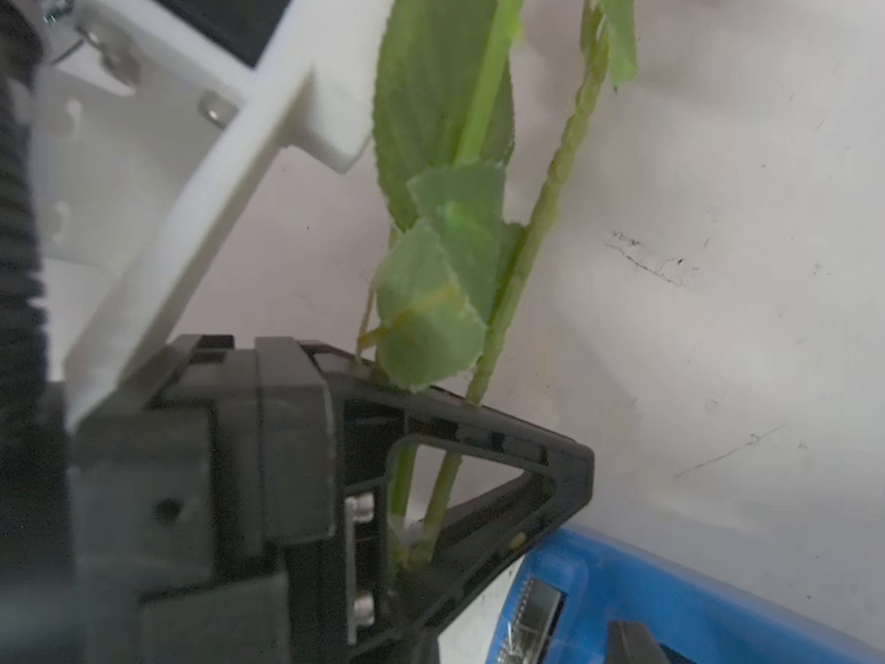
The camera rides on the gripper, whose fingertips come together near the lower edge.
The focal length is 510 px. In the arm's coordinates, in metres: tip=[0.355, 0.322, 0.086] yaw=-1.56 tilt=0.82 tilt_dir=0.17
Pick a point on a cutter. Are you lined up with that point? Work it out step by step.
Cutter: at (528, 633)
Where the gripper would land if it went straight down: (512, 619)
Error right in the image ≈ 0.004 m
Error up in the image ≈ -0.003 m
Image right, in the arm's axes = (cos(yaw), sin(yaw)) = (cos(-1.56), sin(-1.56)) = (0.011, -1.000)
Image up, in the arm's axes = (-sin(yaw), cos(yaw)) = (1.000, 0.011)
Move = error right × image right + error up × image up = 0.004 × (0.011, -1.000) + (-0.003) × (1.000, 0.011) = (-0.003, -0.004) m
New position = tip + move = (0.355, 0.322) + (-0.003, -0.004) = (0.352, 0.318) m
Distance to move = √((-0.003)² + (-0.004)²) = 0.005 m
Lined up (within 0.02 m)? 0.005 < 0.02, so yes
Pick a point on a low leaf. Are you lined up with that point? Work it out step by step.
Low leaf: at (425, 315)
Where the gripper would land if it went straight down: (512, 619)
Error right in the image ≈ -0.009 m
Error up in the image ≈ 0.055 m
Image right, in the arm's axes = (cos(yaw), sin(yaw)) = (cos(-1.56), sin(-1.56)) = (0.011, -1.000)
Image up, in the arm's axes = (-sin(yaw), cos(yaw)) = (1.000, 0.011)
Move = error right × image right + error up × image up = -0.009 × (0.011, -1.000) + 0.055 × (1.000, 0.011) = (0.055, 0.010) m
New position = tip + move = (0.355, 0.322) + (0.055, 0.010) = (0.410, 0.332) m
Distance to move = √(0.055² + 0.010²) = 0.056 m
Lined up (within 0.02 m)? 0.056 ≥ 0.02, so no
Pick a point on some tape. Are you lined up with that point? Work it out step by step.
Tape: at (751, 649)
Where the gripper would land if it went straight down: (512, 619)
Error right in the image ≈ 0.056 m
Error up in the image ≈ -0.004 m
Image right, in the arm's axes = (cos(yaw), sin(yaw)) = (cos(-1.56), sin(-1.56)) = (0.011, -1.000)
Image up, in the arm's axes = (-sin(yaw), cos(yaw)) = (1.000, 0.011)
Move = error right × image right + error up × image up = 0.056 × (0.011, -1.000) + (-0.004) × (1.000, 0.011) = (-0.003, -0.056) m
New position = tip + move = (0.355, 0.322) + (-0.003, -0.056) = (0.352, 0.266) m
Distance to move = √((-0.003)² + (-0.056)²) = 0.056 m
Lined up (within 0.02 m)? 0.056 ≥ 0.02, so no
